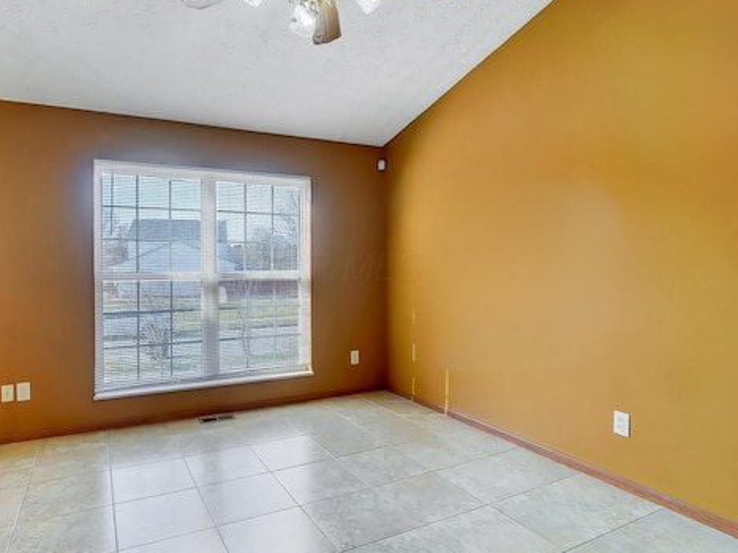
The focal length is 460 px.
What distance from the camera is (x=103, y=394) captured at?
311 cm

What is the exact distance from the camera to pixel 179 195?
11.1ft

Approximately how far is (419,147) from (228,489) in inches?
114

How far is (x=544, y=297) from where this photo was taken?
115 inches

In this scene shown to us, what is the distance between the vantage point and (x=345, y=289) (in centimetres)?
413

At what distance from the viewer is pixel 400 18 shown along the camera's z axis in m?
2.68

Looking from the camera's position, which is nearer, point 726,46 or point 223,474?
point 726,46

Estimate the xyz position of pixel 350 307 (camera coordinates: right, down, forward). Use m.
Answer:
(-0.19, 0.28, 4.16)

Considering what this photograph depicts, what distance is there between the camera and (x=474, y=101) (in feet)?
10.9

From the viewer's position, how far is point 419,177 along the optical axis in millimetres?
3899

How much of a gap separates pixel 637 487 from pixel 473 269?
61.7 inches

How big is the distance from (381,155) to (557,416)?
2627 mm

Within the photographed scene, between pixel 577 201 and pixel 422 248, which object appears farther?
pixel 422 248

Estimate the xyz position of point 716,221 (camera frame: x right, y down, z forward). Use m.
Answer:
(1.51, -0.24, 2.19)

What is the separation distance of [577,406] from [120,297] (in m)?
3.10

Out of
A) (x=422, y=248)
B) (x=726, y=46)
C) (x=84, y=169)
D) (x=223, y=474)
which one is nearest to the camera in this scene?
(x=726, y=46)

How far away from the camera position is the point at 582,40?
8.76ft

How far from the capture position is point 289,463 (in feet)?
8.87

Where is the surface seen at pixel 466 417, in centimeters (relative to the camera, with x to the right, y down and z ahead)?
(70, 104, 348)

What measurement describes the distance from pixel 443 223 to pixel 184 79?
214 centimetres

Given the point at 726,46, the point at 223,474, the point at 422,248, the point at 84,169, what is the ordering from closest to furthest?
the point at 726,46
the point at 223,474
the point at 84,169
the point at 422,248

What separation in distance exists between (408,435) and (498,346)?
34.1 inches

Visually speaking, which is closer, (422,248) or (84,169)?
(84,169)
